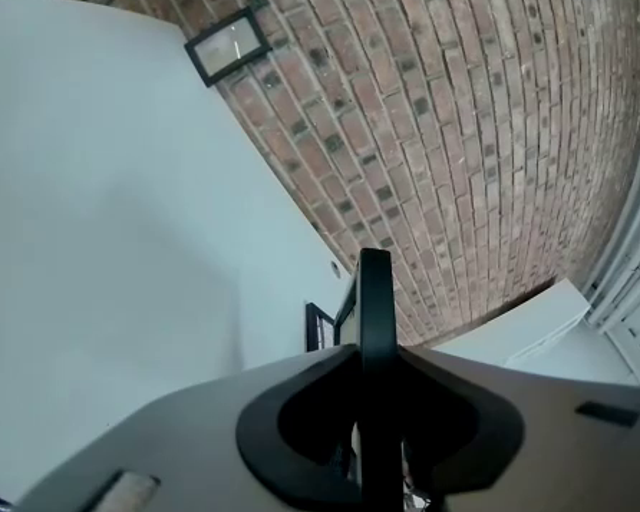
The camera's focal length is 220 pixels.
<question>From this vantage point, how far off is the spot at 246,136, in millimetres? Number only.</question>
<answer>463</answer>
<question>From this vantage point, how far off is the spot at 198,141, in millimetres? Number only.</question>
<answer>306</answer>
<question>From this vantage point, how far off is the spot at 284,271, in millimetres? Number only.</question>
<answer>401</answer>
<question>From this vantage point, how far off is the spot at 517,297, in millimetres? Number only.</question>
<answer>1057</answer>
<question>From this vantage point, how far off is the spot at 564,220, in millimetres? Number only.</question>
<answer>630</answer>
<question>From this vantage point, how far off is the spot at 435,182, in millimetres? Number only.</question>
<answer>551</answer>
